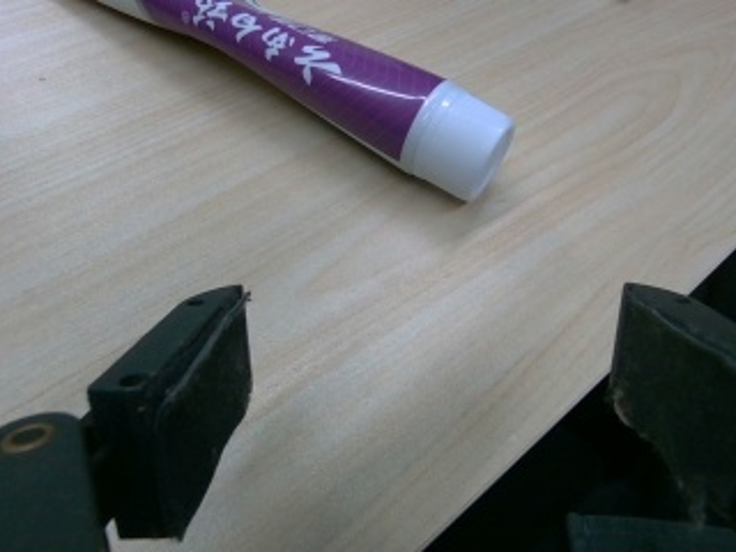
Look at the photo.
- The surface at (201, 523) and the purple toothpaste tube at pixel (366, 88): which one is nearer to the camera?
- The surface at (201, 523).
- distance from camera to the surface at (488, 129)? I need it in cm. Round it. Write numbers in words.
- Thirteen centimetres.
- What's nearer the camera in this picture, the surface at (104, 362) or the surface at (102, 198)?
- The surface at (104, 362).
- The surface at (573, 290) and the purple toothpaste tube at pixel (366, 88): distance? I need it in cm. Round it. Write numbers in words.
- Eight centimetres.
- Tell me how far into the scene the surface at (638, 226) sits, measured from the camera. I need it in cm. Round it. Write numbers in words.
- Sixteen centimetres.
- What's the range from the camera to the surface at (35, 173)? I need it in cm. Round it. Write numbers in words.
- Fifteen centimetres.
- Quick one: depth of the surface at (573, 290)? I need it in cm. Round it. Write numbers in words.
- Fourteen centimetres.
